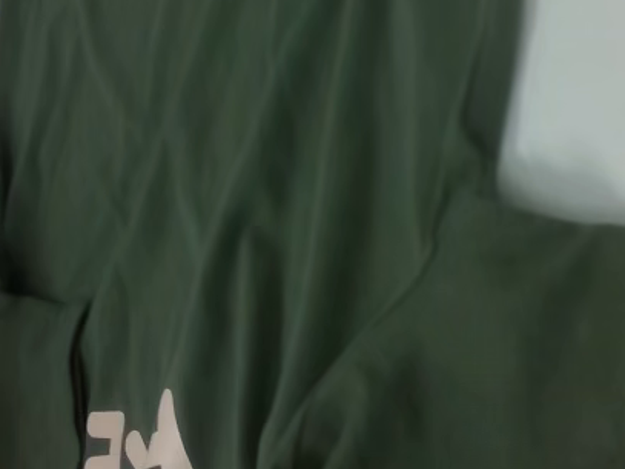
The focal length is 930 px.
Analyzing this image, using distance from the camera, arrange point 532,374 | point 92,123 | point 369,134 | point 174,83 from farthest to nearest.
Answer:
1. point 92,123
2. point 174,83
3. point 369,134
4. point 532,374

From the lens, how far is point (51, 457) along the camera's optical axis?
0.448 metres

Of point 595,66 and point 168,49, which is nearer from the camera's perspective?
point 595,66

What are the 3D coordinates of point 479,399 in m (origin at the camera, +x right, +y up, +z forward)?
(0.042, -0.042, 0.241)

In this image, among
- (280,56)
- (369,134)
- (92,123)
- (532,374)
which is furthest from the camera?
(92,123)

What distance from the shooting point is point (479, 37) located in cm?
27.4

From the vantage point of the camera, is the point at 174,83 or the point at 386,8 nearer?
the point at 386,8

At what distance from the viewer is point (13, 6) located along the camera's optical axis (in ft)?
2.133

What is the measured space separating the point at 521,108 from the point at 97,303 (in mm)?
251

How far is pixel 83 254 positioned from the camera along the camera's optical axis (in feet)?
1.571

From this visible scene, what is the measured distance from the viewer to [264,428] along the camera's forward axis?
304mm

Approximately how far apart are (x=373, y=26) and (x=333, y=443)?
5.49 inches

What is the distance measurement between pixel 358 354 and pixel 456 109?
7.8 centimetres

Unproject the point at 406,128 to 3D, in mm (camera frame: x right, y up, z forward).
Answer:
(29, 33, 292)

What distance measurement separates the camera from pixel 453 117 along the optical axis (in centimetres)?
27.2

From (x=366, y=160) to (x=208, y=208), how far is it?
10.2 cm

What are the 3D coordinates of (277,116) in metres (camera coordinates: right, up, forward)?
(-0.013, 0.045, 0.351)

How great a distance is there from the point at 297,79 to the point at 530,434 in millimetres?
169

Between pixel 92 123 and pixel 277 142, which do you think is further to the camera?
pixel 92 123

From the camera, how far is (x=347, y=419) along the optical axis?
0.273 meters

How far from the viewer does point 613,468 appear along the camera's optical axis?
8.40 inches

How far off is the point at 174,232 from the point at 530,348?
0.681ft

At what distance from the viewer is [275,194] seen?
338 mm
